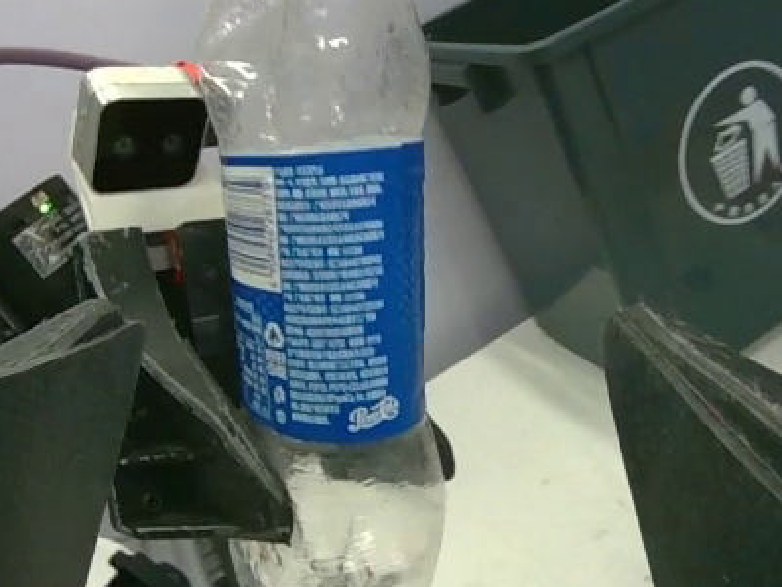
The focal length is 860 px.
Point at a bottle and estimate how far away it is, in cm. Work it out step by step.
Location: (314, 60)
Edges: (227, 216), (419, 202)
Apparent size = √((419 - 227)² + (216 - 202)²) = 193 px
Physical size ≈ 5.0 cm
Depth = focal length × physical size / apparent size = 860 × 5.0 / 193 = 22.3 cm
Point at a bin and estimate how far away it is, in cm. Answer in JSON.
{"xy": [639, 73], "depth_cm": 61.5}
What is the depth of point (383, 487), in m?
0.230
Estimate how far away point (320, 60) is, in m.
0.216
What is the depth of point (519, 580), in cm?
62.6
